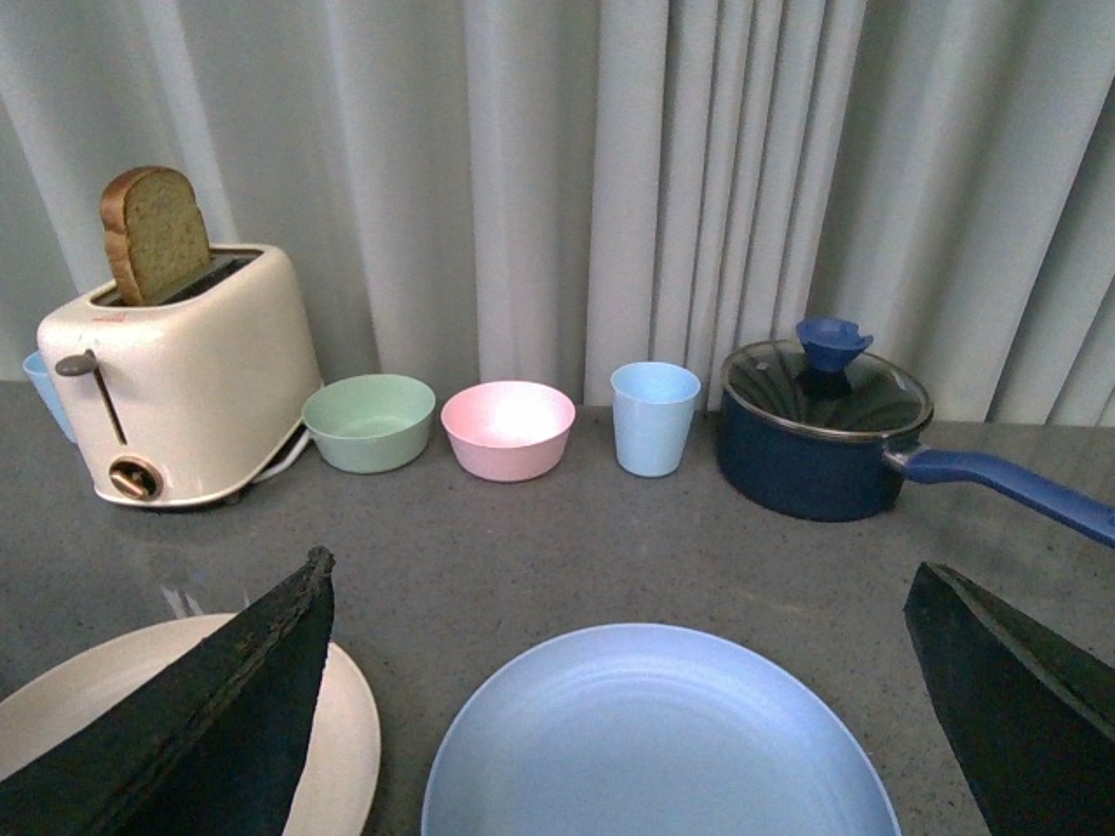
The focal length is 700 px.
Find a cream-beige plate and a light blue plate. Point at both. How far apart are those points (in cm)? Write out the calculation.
Cream-beige plate: pixel (70, 688), depth ≈ 38.4 cm
Light blue plate: pixel (655, 751), depth ≈ 37.5 cm
Gap across the image ≈ 32.7 cm
Depth gap = 38.4 − 37.5 = 0.9 cm
Distance = √(gap across the image² + depth gap²) = √(32.7² + 0.9²) = 32.7 cm
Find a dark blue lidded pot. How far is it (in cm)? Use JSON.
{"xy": [828, 425], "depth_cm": 52.8}
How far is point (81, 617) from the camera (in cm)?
46.2
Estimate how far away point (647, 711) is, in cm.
39.5
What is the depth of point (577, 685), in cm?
40.2
